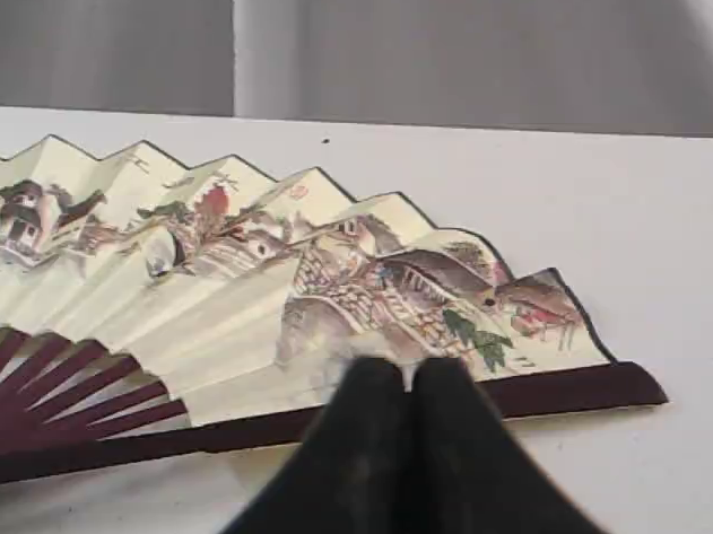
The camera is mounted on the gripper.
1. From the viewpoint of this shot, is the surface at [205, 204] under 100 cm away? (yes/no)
Yes.
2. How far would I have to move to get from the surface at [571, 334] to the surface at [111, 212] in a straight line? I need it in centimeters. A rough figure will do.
25 cm.
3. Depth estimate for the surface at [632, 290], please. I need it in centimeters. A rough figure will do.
52 cm.
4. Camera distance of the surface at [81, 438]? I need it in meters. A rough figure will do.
0.39 m.
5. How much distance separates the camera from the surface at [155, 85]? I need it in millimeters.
1442 mm.
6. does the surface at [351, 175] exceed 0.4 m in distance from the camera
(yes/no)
Yes.
